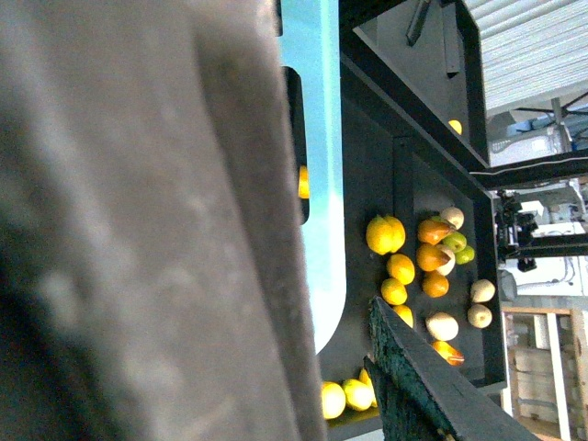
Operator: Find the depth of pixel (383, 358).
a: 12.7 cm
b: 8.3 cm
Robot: b
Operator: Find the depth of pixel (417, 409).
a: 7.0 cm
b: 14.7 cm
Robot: a
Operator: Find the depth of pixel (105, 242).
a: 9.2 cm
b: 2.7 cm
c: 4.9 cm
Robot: c
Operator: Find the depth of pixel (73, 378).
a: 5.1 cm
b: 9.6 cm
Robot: a
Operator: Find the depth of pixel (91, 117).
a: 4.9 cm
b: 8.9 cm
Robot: a
